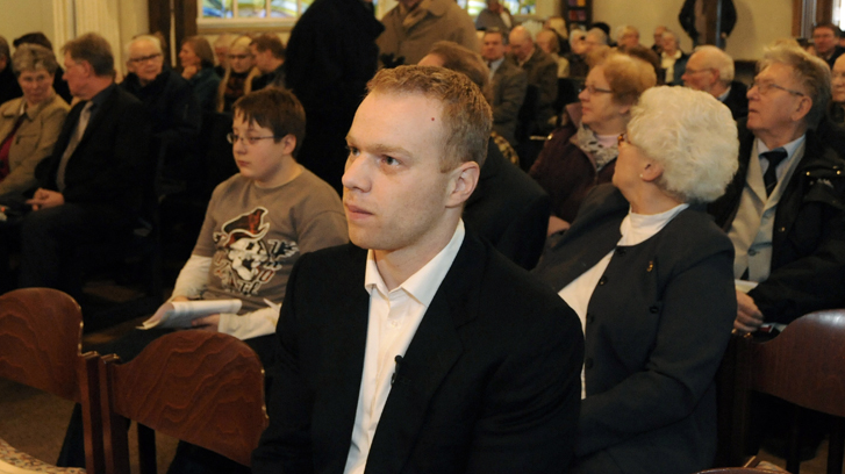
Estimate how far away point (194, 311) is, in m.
2.750
